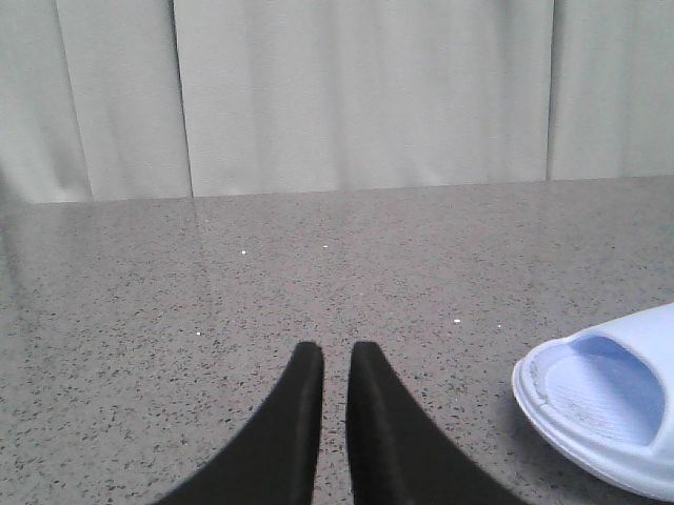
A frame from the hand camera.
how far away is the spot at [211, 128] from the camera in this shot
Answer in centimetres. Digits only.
60.3

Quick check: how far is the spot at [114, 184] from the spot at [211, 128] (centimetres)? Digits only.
13.7

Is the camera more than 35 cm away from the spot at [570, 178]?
yes

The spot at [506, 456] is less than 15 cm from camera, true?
no

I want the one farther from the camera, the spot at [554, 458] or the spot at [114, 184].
spot at [114, 184]

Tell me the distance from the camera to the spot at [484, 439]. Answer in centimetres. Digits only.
23.5

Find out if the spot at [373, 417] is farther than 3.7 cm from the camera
yes

